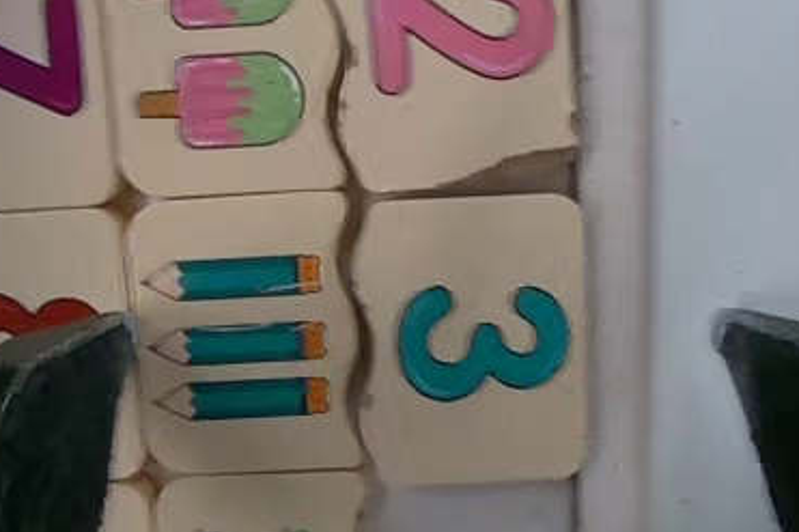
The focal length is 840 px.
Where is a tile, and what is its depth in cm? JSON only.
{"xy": [468, 281], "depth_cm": 10.3}
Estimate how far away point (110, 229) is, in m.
0.104
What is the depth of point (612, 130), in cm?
10.0
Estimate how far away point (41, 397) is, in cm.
7.7
